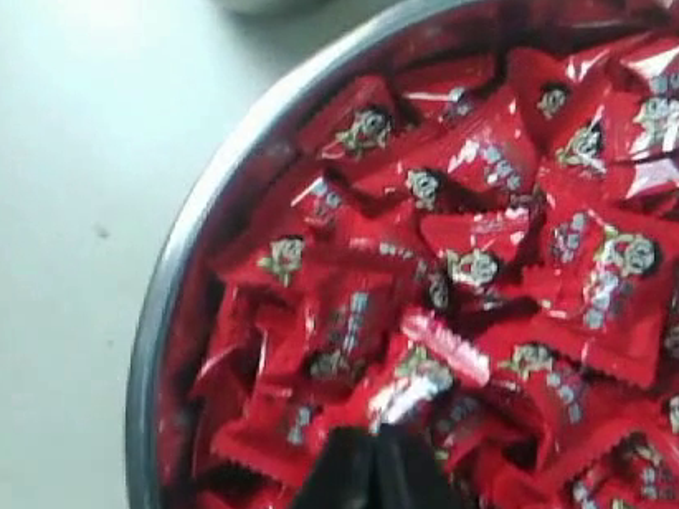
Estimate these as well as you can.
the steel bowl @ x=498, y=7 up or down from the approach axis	up
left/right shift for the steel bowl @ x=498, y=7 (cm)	3.4 to the right
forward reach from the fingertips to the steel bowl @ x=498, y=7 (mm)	129
